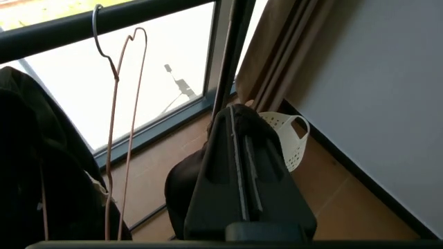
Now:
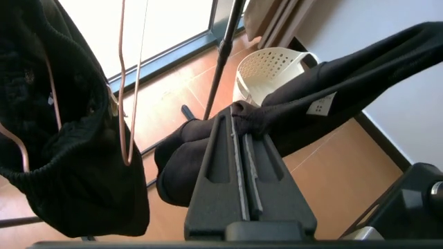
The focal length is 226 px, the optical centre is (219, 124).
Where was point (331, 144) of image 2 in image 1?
[333, 204]
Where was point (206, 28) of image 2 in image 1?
[201, 95]
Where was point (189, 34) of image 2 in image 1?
[184, 102]
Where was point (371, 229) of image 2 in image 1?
out of view
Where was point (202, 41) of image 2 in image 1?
[197, 107]
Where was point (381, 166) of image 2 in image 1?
[391, 226]
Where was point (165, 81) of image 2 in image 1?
[161, 147]
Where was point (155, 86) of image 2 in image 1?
[151, 152]
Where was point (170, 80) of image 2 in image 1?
[166, 146]
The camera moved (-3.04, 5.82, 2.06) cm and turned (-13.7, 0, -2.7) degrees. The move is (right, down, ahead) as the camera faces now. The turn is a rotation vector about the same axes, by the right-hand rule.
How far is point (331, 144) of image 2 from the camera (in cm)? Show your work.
Match in image 1: (333, 204)
Lens distortion: small
With the camera's turn undone = (333, 204) rotated by (13.7, 0, 2.7) degrees = (324, 152)
Shift in y = 152 - 144 = 8 px, too small to triangulate
Depth by eye ≈ 139.1 cm
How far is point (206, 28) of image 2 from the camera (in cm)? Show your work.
Match in image 1: (201, 95)
Lens distortion: small
With the camera's turn undone = (201, 95) rotated by (13.7, 0, 2.7) degrees = (203, 36)
Shift in y = 36 - 28 = 8 px, too small to triangulate
Depth by eye ≈ 161.6 cm
